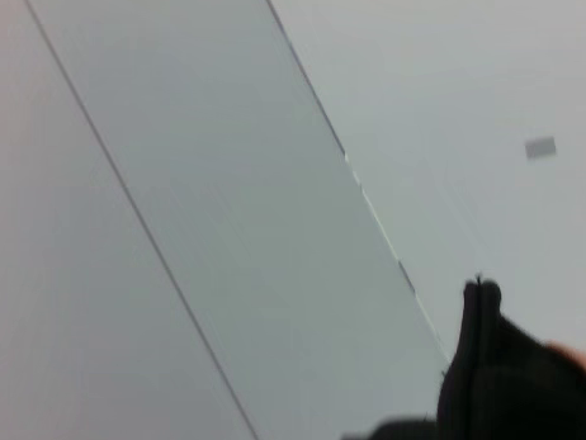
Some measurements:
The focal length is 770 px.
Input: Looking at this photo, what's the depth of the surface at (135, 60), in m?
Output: 0.691m
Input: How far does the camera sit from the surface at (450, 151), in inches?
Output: 36.6in
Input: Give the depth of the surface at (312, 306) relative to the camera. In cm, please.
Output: 77.6cm
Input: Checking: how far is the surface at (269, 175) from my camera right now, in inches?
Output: 31.7in
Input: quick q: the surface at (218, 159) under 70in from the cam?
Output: yes
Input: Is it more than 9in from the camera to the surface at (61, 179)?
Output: yes
